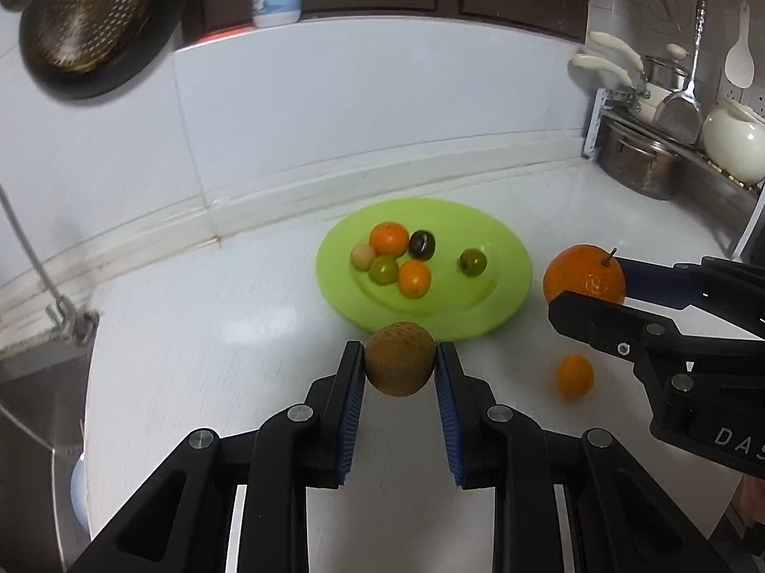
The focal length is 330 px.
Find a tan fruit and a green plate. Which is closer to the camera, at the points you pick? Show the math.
Tan fruit: at (398, 354), depth ≈ 10.6 cm
Green plate: at (458, 306), depth ≈ 30.2 cm
Compare the depths: 10.6 < 30.2
Answer: tan fruit
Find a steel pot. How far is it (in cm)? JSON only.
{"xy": [633, 159], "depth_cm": 49.0}
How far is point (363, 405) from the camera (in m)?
0.23
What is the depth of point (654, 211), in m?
0.47
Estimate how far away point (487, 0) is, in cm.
40.7
